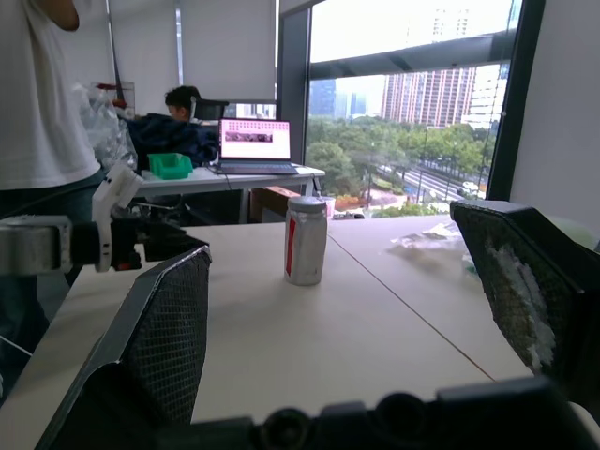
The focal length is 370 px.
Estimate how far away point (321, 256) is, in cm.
47.5
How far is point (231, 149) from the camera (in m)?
1.761
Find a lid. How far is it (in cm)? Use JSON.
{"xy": [311, 205], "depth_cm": 44.4}
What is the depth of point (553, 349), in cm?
6.3
